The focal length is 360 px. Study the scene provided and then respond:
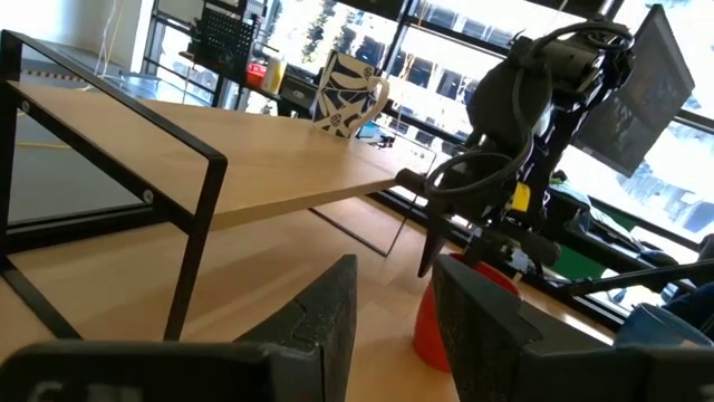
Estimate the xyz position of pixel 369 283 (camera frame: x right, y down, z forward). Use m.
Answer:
(0.013, 0.106, 0.489)

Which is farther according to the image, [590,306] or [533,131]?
[590,306]

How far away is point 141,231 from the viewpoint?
399 mm

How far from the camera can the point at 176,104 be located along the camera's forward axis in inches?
13.62

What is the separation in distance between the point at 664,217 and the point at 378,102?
10.742ft

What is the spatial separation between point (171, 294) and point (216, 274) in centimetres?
5.7

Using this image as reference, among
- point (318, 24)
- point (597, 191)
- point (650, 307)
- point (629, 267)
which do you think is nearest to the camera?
point (650, 307)

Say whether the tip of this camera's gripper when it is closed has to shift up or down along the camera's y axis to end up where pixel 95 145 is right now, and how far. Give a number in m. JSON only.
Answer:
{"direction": "up", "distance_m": 0.050}

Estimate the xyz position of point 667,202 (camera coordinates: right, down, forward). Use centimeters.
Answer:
(237.1, -1.6, 275.3)

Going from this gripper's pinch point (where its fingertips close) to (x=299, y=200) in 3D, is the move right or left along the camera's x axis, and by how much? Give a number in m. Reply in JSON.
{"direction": "left", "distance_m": 0.053}

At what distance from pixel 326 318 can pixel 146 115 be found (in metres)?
0.15

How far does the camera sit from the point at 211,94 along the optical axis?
297.6cm

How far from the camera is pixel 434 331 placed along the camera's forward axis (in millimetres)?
382

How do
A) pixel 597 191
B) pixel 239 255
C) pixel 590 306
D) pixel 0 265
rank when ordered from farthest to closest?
pixel 597 191, pixel 590 306, pixel 239 255, pixel 0 265

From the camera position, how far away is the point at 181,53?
88.59 inches

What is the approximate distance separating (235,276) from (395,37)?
3227 mm

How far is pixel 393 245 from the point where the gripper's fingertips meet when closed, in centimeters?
52.9

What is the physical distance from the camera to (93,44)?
127.15 inches

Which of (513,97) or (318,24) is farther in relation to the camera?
(318,24)

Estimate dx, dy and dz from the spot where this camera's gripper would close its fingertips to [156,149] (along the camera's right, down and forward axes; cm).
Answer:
(-13.9, -5.4, 11.9)

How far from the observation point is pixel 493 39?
2944mm

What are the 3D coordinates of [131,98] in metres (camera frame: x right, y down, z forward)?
(-0.114, -0.053, 0.178)

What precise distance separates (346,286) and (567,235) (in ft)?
3.97

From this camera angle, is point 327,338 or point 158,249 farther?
point 158,249

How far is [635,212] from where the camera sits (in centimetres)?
283.6

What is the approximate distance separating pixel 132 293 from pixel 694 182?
141.83 inches

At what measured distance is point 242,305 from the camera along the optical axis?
1.166ft
